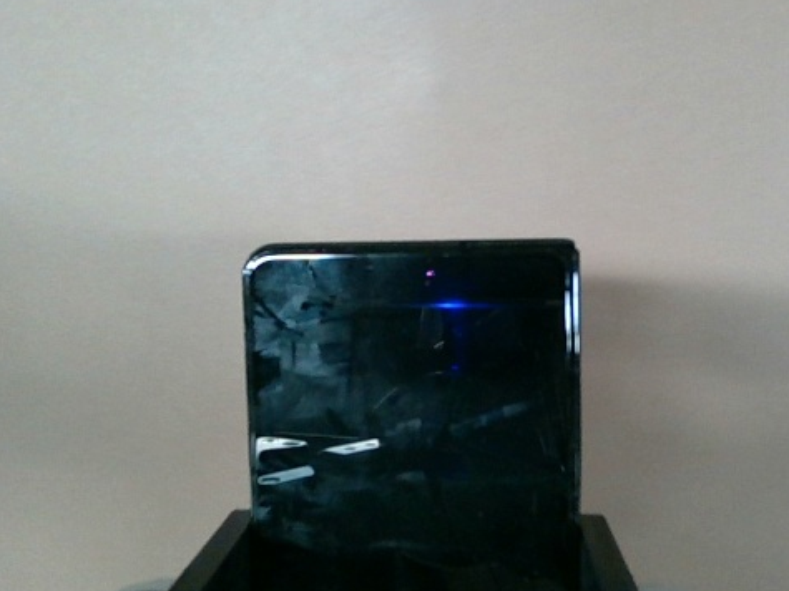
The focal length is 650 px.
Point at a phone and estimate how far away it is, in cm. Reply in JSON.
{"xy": [416, 366], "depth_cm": 13.1}
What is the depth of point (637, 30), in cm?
23.1
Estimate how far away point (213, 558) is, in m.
0.13
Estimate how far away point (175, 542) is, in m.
0.28
